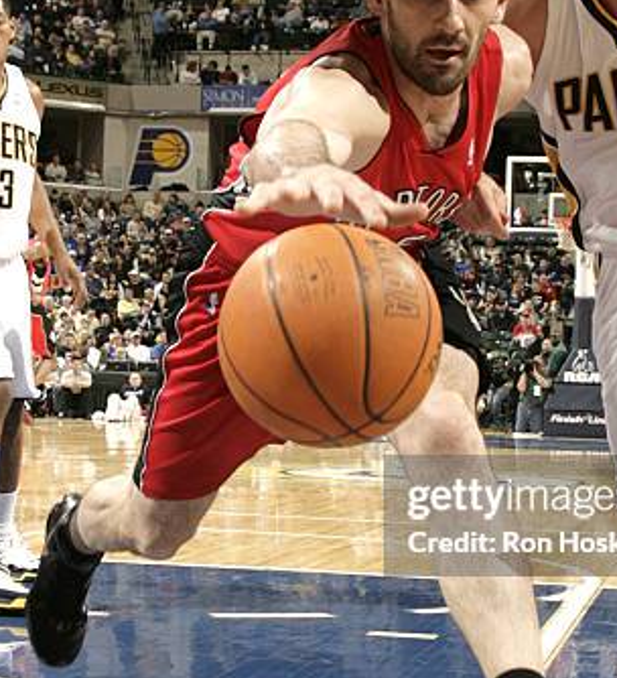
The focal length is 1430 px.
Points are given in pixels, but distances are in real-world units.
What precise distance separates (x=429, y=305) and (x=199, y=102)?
28.4 m

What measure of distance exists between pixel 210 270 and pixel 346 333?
1.03 meters

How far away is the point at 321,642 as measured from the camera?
464 cm

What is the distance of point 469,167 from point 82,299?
2.95m

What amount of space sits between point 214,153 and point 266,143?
28978 millimetres

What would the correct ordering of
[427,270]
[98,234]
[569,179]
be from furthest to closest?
[98,234] > [569,179] > [427,270]

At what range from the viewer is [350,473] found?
11.8 metres

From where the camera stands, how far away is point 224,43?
102 ft

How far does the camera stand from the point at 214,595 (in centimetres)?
548

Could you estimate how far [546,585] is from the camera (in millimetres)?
5904

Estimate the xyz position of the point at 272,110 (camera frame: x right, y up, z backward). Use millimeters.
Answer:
(-66, 424, -2655)

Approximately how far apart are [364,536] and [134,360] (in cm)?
1304

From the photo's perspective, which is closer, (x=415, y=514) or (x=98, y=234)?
(x=415, y=514)

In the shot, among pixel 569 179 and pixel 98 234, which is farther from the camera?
pixel 98 234

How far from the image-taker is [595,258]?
409cm

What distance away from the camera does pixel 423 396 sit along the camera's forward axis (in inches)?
98.7

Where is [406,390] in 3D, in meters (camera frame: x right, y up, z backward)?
(0.17, -0.09, -2.44)

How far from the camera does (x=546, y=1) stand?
12.0ft

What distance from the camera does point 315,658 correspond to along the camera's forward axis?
4.39m

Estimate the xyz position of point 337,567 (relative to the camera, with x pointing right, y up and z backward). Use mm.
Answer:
(129, -1001, -6307)

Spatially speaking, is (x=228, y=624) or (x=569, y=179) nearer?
(x=569, y=179)

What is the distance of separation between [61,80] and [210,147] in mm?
3412

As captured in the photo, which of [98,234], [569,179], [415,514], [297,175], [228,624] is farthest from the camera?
[98,234]
